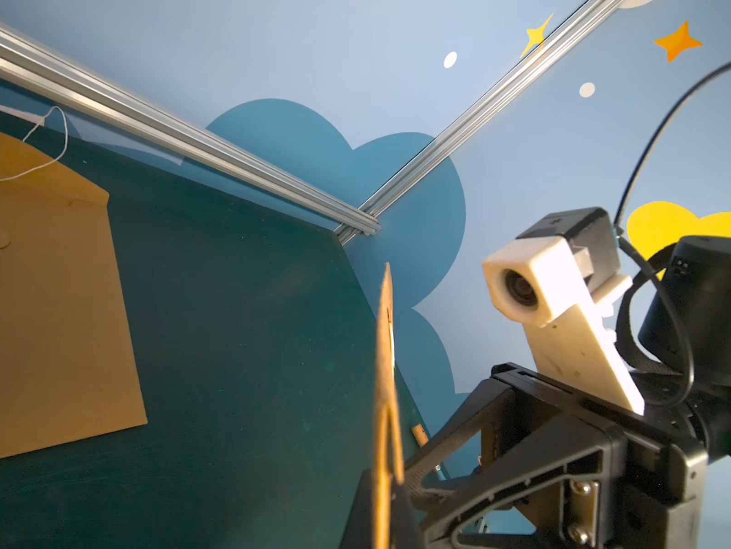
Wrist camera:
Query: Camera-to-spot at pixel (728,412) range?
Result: about 13.4 centimeters
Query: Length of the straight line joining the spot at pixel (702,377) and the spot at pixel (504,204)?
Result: about 54.1 centimeters
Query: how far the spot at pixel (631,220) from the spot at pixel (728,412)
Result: about 51.5 centimeters
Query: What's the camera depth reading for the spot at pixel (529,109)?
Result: about 62.4 centimeters
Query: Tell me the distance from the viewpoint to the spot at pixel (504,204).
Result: about 63.4 centimeters
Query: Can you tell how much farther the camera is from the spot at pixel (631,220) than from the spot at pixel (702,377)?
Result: about 38.8 centimeters
